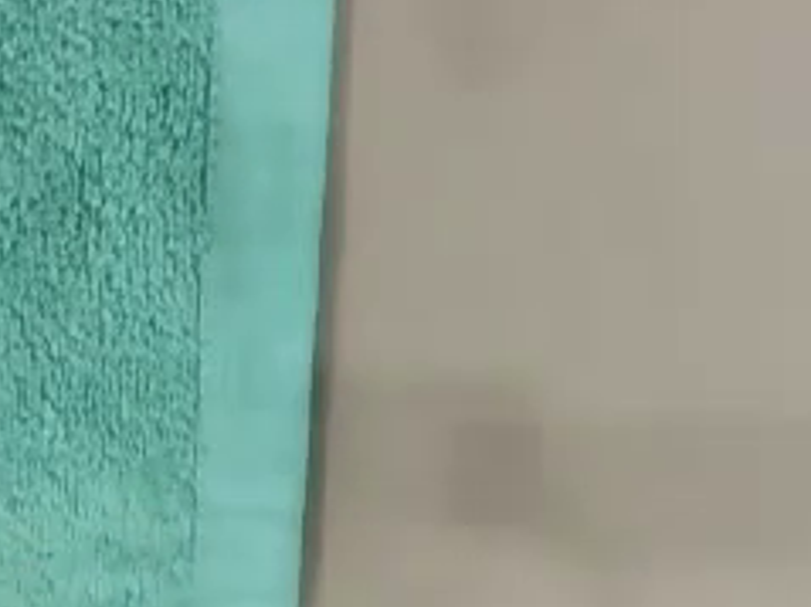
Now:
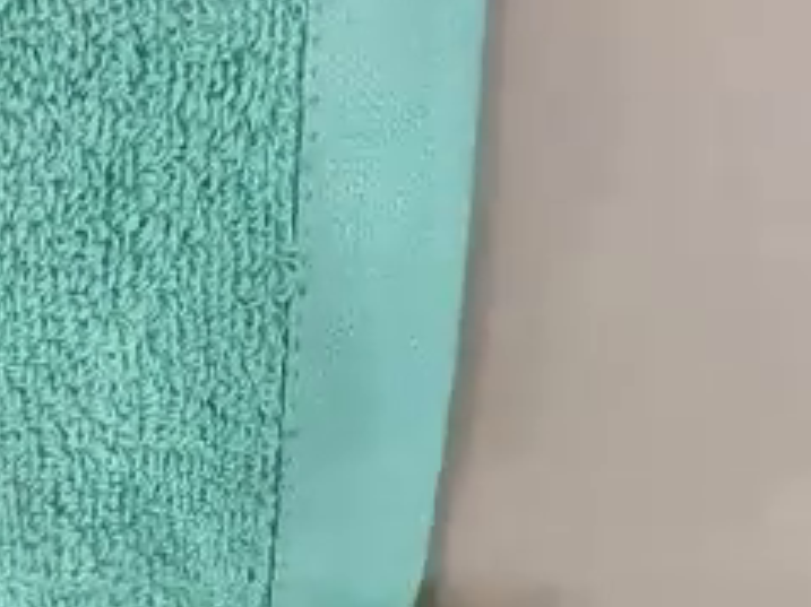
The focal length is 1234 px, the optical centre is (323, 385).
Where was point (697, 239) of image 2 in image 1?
[483, 215]
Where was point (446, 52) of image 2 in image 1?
[302, 87]
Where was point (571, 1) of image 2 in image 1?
[388, 51]
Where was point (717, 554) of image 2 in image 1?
[512, 447]
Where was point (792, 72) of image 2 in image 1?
[551, 97]
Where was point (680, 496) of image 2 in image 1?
[480, 402]
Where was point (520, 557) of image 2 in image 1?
[364, 442]
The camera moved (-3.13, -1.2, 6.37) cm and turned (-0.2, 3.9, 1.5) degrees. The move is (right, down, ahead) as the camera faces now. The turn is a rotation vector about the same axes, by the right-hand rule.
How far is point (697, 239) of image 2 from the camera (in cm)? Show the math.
In image 1: (483, 215)
Lens distortion: too large to triangulate
Depth by eye ≈ 13.8 cm
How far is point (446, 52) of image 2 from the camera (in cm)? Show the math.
In image 1: (302, 87)
Lens distortion: too large to triangulate
Depth by eye ≈ 13.1 cm
